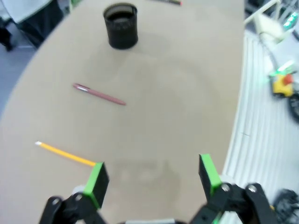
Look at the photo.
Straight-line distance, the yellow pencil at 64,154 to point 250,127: 22 in.
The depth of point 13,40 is 64 in.
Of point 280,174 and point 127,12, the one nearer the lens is point 127,12.
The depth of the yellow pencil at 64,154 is 13 in.
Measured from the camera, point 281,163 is 19 in away.
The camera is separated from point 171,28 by 18 in.
